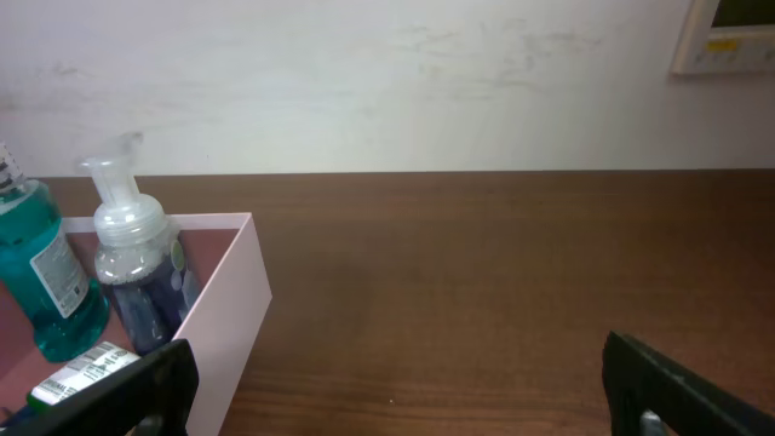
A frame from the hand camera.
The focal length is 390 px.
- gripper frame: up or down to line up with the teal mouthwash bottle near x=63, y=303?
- Down
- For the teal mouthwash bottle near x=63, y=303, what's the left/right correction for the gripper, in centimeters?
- Left by 25.0 centimeters
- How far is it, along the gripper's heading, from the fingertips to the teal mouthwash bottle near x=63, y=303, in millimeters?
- 173 millimeters
